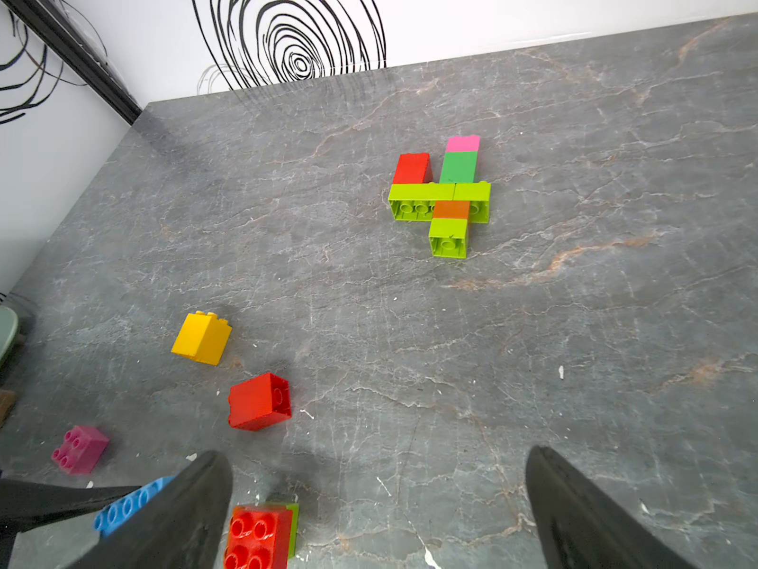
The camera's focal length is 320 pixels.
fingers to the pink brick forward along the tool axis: 14.1 cm.
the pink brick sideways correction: Left: 28.7 cm.
